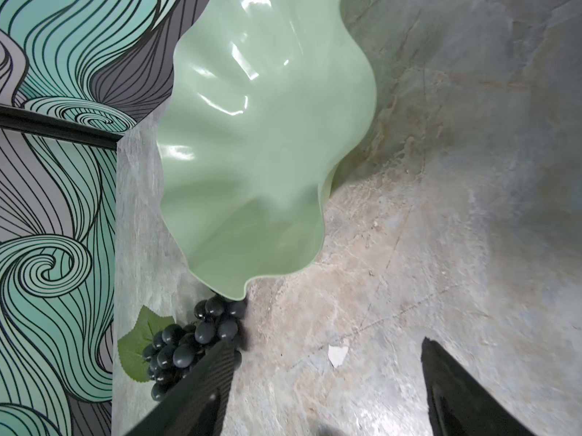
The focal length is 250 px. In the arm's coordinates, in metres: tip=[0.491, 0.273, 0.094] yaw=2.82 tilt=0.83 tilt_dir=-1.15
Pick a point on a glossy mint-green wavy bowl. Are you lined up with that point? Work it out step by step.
Glossy mint-green wavy bowl: pixel (270, 111)
Going straight down, the gripper lands at: (398, 308)
Error right in the picture ≈ -0.123 m
Error up in the picture ≈ 0.164 m
Picture right, in the arm's axes = (cos(yaw), sin(yaw)) = (cos(2.82), sin(2.82)) = (-0.949, 0.316)
Picture up, in the arm's axes = (-sin(yaw), cos(yaw)) = (-0.316, -0.949)
Move = error right × picture right + error up × picture up = -0.123 × (-0.949, 0.316) + 0.164 × (-0.316, -0.949) = (0.065, -0.195) m
New position = tip + move = (0.491, 0.273) + (0.065, -0.195) = (0.556, 0.078) m
Distance to move = √(0.065² + (-0.195)²) = 0.206 m
Lined up (within 0.02 m)? 0.206 ≥ 0.02, so no
